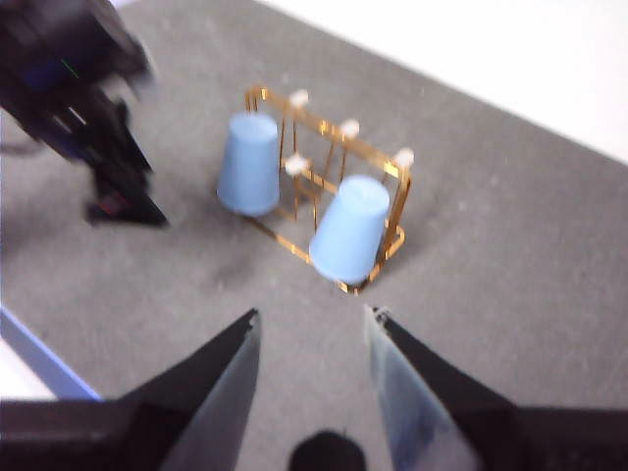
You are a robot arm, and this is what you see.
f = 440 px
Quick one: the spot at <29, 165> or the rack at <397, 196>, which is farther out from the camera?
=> The spot at <29, 165>
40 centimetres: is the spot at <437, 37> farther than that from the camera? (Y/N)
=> Y
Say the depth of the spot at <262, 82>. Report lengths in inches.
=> About 31 inches
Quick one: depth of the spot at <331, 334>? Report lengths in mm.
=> About 522 millimetres
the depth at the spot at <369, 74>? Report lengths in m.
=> About 0.84 metres
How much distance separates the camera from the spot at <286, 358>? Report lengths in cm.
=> About 50 centimetres
